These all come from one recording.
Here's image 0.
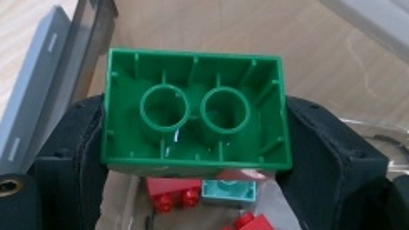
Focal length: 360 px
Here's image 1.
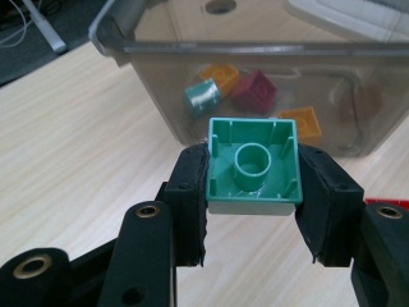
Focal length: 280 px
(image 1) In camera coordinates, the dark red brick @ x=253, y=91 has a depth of 191 mm.
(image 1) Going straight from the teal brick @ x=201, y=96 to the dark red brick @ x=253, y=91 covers 39 mm.
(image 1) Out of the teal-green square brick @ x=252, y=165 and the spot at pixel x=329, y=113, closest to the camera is the teal-green square brick @ x=252, y=165.
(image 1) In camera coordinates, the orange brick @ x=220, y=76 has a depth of 183 mm.
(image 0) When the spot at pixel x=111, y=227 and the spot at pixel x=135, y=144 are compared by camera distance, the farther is the spot at pixel x=111, y=227.
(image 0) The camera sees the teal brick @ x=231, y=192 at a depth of 222 mm.
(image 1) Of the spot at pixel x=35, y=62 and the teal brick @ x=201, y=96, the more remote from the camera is the spot at pixel x=35, y=62.
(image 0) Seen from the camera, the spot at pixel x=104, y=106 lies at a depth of 95 mm.
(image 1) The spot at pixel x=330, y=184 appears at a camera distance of 72 mm.
